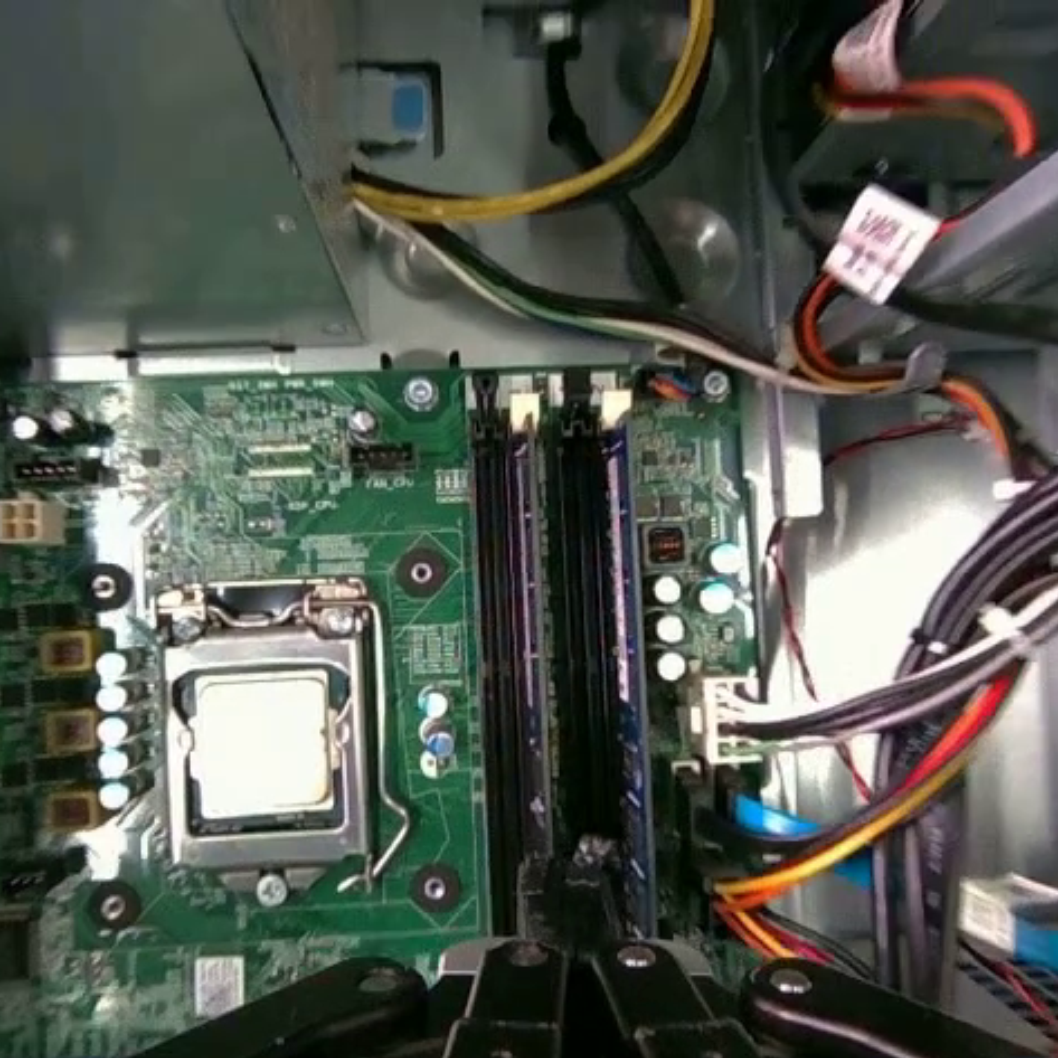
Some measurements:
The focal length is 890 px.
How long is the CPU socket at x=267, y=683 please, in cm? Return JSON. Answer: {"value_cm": 6.6}
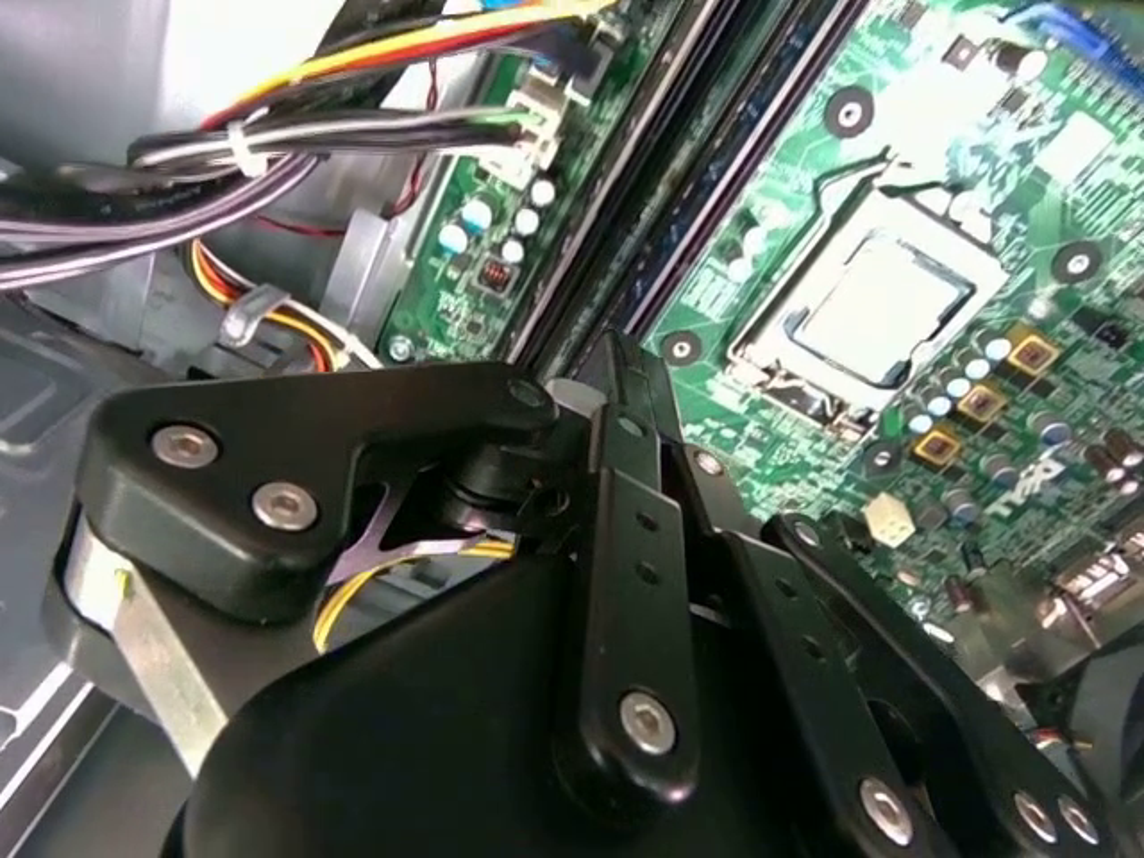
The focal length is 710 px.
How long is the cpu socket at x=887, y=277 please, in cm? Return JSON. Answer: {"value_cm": 7.2}
